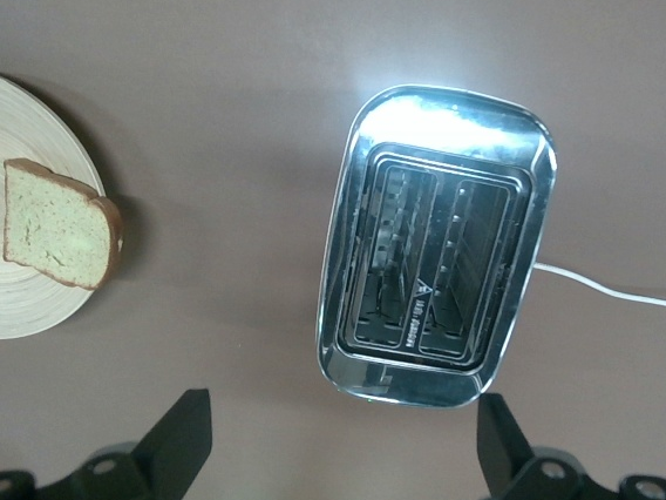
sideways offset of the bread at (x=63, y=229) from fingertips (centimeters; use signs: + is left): 31
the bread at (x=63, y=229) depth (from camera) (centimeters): 47
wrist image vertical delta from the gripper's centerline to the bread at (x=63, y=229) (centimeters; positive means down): -3
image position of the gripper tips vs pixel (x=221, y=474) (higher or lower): higher
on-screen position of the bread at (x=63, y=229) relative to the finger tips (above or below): above
